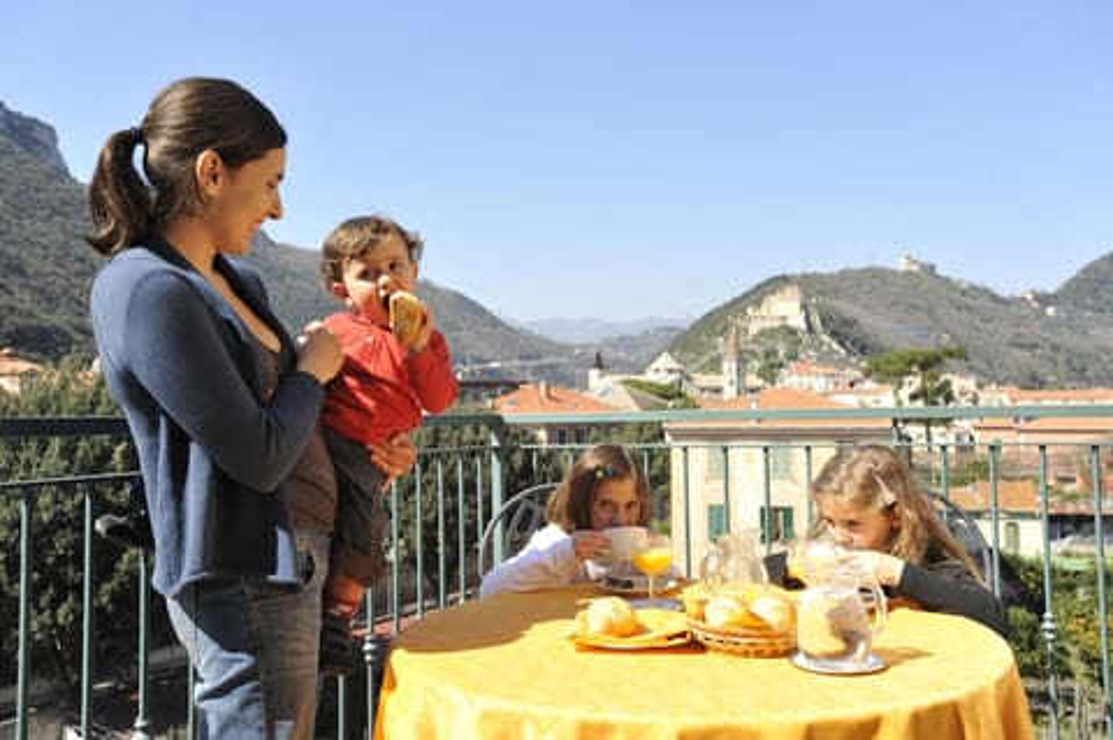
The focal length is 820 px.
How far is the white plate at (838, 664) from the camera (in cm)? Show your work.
Edges: (793, 664), (886, 662)
True span ≈ 14.7 cm
Span in pixels = √((886 − 793)² + (664 − 662)²) = 93 px
Depth = focal length × true span ÷ span in pixels = 820 × 14.7 ÷ 93 = 129.6 cm
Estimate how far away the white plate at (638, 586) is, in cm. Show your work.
Edges: (597, 585), (679, 585)
True span ≈ 19.4 cm
Span in pixels = 679 − 597 = 82 px
Depth = focal length × true span ÷ span in pixels = 820 × 19.4 ÷ 82 = 194.0 cm
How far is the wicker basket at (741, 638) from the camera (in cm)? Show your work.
Edges: (692, 635), (795, 647)
True span ≈ 17.5 cm
Span in pixels = √((795 − 692)² + (647 − 635)²) = 104 px
Depth = focal length × true span ÷ span in pixels = 820 × 17.5 ÷ 104 = 138.0 cm
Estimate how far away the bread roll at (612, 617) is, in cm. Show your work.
Edges: (585, 623), (639, 623)
True span ≈ 9.6 cm
Span in pixels = 639 − 585 = 54 px
Depth = focal length × true span ÷ span in pixels = 820 × 9.6 ÷ 54 = 145.8 cm
